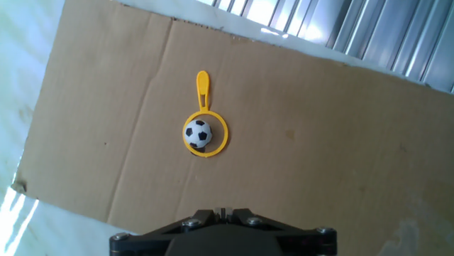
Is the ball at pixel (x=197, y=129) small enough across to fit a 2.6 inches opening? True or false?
True.
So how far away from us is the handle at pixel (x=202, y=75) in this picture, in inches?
16.4 inches.
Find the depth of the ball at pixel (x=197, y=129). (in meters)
0.387 meters.
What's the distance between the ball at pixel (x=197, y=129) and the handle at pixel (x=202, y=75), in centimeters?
7.6 centimeters.
